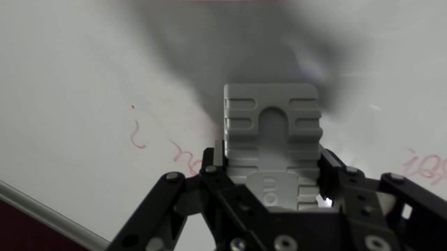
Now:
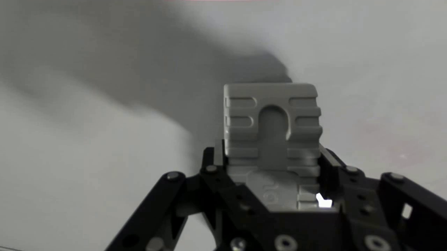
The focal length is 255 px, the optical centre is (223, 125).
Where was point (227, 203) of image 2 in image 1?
on the gripper
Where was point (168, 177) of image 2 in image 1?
on the gripper
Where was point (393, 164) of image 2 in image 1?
hidden
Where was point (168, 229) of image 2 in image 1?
on the gripper
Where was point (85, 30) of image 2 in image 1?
out of view
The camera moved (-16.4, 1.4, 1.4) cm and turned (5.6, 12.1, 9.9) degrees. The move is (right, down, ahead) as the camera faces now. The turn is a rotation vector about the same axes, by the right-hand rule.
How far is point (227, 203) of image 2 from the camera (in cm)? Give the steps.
In image 1: it moves with the camera, so can't triangulate
Estimated depth ≈ 9.4 cm
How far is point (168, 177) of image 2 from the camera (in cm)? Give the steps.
In image 1: it moves with the camera, so can't triangulate
Estimated depth ≈ 11.9 cm
